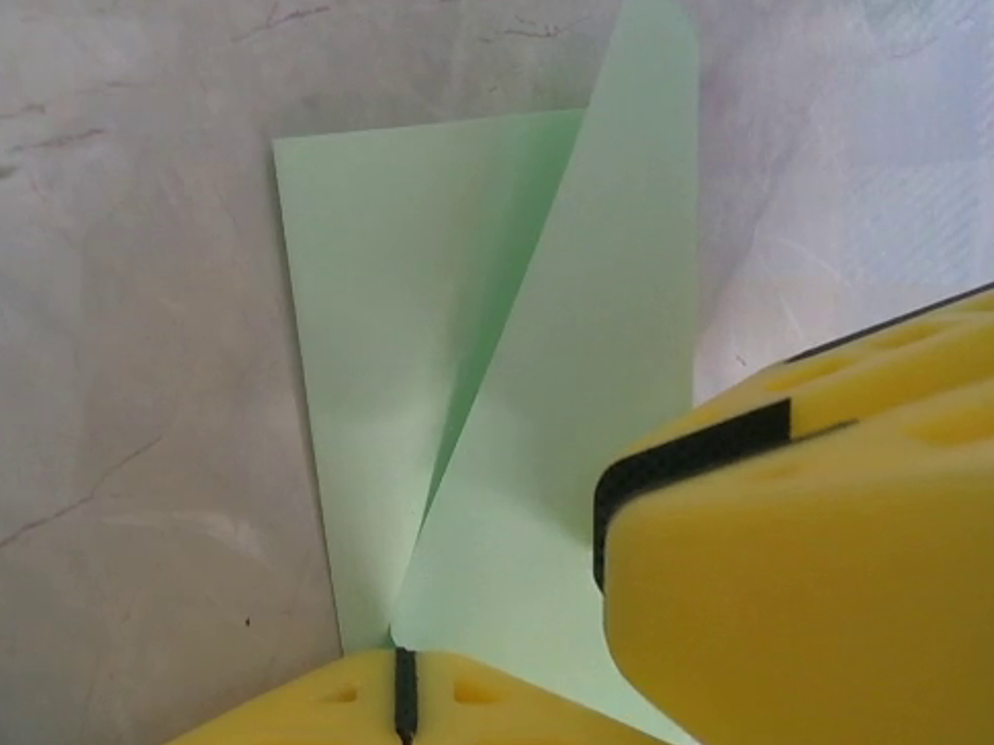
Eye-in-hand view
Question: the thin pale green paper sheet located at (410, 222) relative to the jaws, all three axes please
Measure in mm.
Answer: right by 0 mm / up by 50 mm / forward by 22 mm

